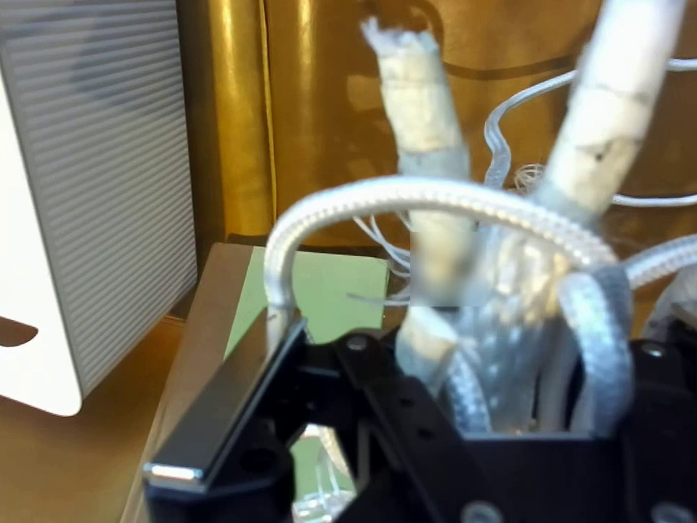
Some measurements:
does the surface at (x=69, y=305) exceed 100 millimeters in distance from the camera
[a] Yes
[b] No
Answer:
a
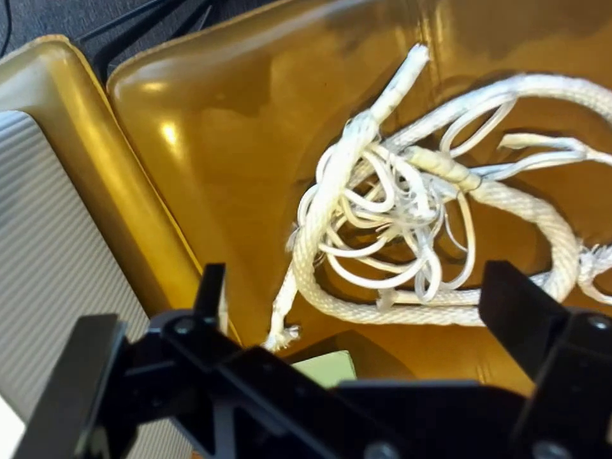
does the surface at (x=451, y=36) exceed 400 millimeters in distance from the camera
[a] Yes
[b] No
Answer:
b
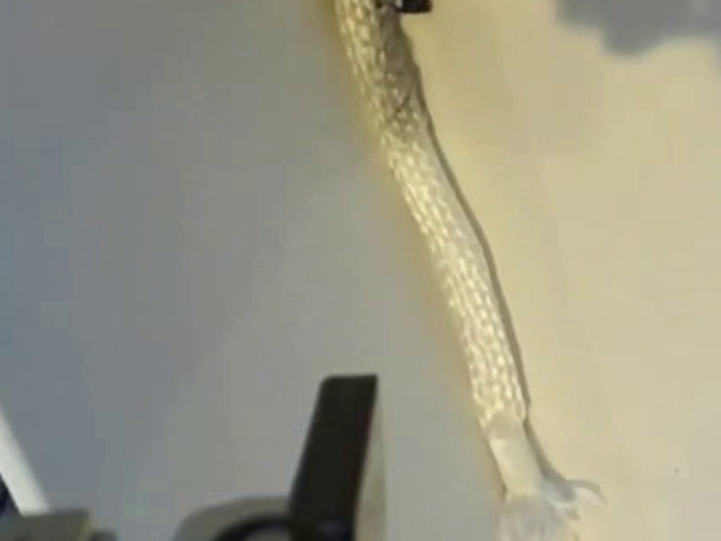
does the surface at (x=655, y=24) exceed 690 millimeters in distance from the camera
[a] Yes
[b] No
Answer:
b
